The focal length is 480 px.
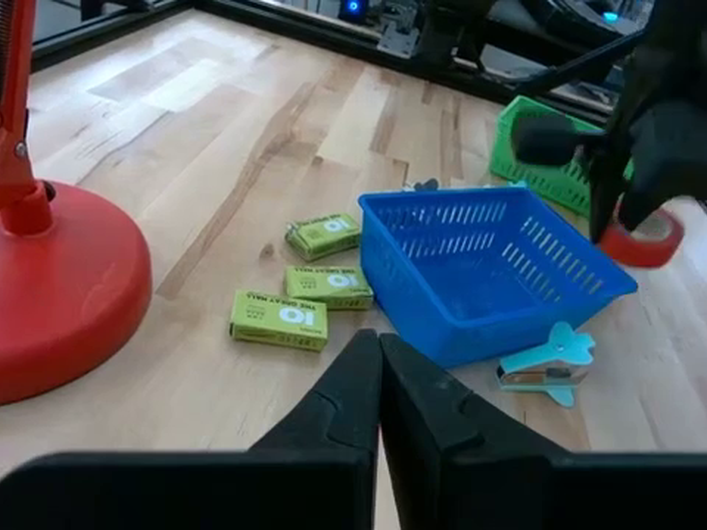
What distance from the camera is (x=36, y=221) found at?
0.885 feet

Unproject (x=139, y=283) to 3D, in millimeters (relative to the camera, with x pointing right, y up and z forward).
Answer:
(-127, -11, 277)

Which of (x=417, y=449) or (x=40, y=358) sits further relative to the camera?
(x=40, y=358)

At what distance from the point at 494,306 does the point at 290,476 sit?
359 mm

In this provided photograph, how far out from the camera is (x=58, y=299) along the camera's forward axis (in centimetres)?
25.2

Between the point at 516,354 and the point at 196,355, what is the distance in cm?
20.8

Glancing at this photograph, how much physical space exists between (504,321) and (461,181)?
10.75 inches

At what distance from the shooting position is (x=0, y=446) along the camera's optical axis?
220 mm

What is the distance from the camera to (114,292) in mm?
266

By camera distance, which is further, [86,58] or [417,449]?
[86,58]

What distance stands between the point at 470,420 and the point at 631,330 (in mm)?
401

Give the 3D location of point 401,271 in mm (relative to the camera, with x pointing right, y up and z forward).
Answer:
(30, -4, 302)

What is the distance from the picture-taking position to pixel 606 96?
33.27 inches

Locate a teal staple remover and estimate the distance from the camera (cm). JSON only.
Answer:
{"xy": [544, 365], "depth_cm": 31.5}

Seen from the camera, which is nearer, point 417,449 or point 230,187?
point 417,449

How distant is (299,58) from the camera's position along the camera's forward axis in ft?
2.276

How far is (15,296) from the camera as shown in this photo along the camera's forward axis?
24.6cm

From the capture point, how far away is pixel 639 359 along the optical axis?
0.377 m
